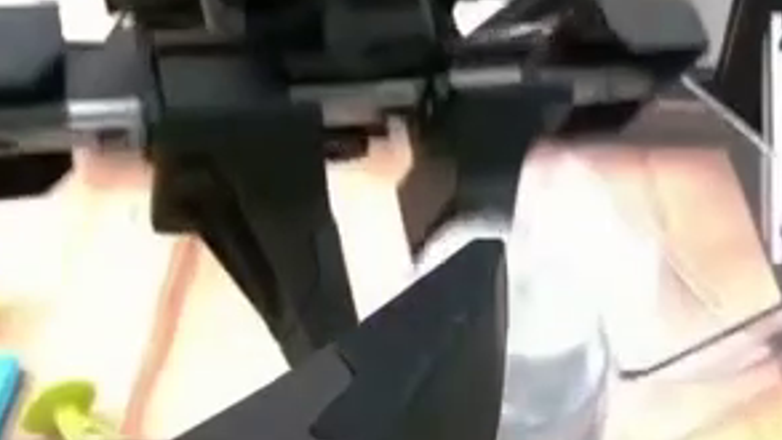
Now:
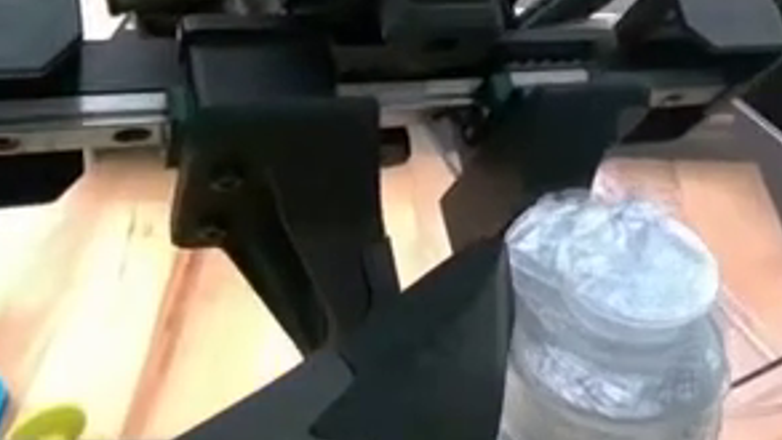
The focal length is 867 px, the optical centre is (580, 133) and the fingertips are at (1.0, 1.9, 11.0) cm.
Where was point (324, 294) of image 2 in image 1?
[282, 275]
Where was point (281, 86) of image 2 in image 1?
[238, 91]
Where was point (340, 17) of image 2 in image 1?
[292, 28]
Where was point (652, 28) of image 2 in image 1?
[584, 30]
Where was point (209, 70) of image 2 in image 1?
[174, 79]
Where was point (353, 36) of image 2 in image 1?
[305, 44]
